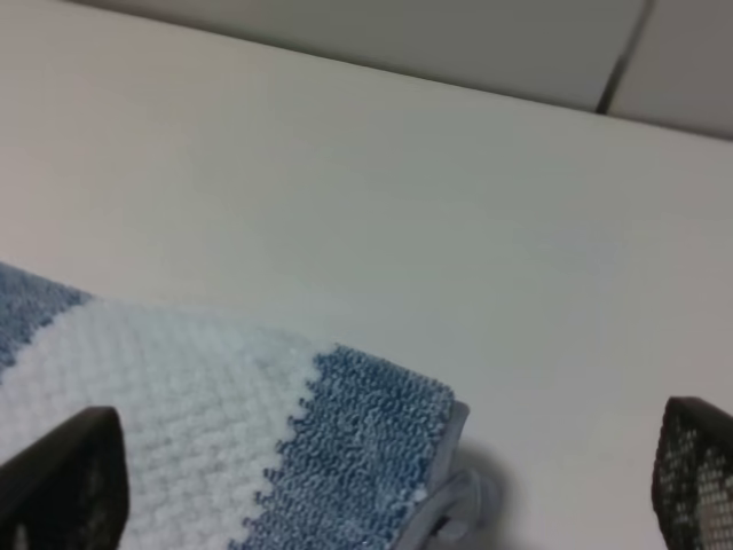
### How far away from the viewer does the spot at (504, 130) sit in cm?
35.6 cm

### what's the real distance the spot at (212, 115) to the spot at (113, 193)
(in cm)
6.5 cm

### depth from camera for the spot at (113, 193)
(in cm)
31.9 cm

### Which would the camera see as farther away: the spot at (401, 81) or the spot at (316, 379)?
the spot at (401, 81)

### Work out how far the spot at (212, 115) is from the camera's viewpoint. (in cm)
34.9 cm

### Identify whichever of the spot at (349, 464) and the spot at (639, 142) lies farther from the camera.
the spot at (639, 142)

